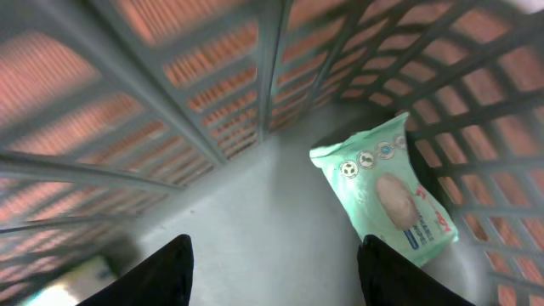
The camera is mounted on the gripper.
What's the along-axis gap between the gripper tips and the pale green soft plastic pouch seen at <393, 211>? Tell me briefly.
About 9.9 centimeters.
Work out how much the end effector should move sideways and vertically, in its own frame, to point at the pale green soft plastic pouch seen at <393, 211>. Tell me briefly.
It's 9.2 centimeters to the right and 5.9 centimeters down.
